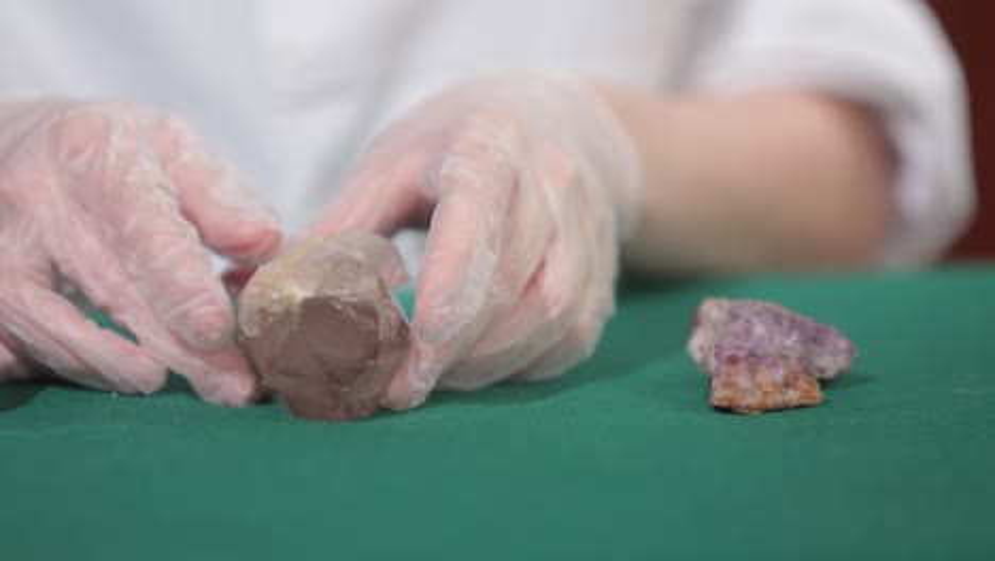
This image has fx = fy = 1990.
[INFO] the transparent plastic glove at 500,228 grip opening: 11cm.
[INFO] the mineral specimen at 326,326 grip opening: 6cm.
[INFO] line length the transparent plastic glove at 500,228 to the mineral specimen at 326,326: 9cm.
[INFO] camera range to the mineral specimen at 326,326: 62cm.
